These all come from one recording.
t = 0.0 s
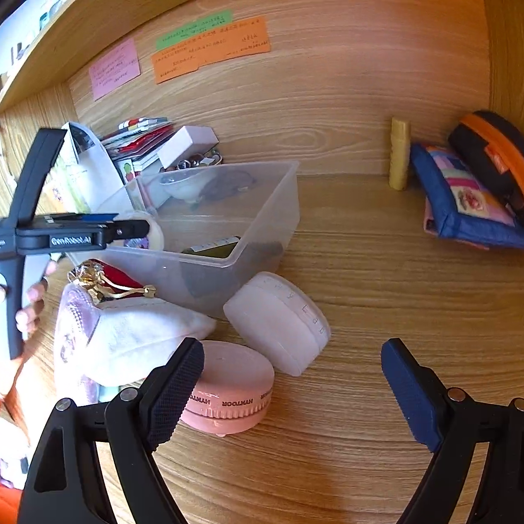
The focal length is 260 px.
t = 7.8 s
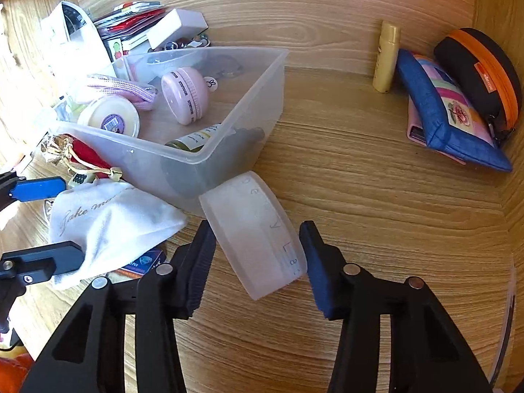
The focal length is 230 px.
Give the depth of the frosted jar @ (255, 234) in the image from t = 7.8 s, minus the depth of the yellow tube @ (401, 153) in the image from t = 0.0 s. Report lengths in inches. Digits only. -7.5
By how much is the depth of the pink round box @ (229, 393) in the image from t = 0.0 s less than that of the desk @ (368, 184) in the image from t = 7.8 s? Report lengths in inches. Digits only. 2.2
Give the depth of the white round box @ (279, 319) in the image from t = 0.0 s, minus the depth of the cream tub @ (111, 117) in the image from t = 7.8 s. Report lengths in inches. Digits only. -2.2
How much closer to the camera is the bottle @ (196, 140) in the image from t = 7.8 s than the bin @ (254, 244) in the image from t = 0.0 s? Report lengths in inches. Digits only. 1.1
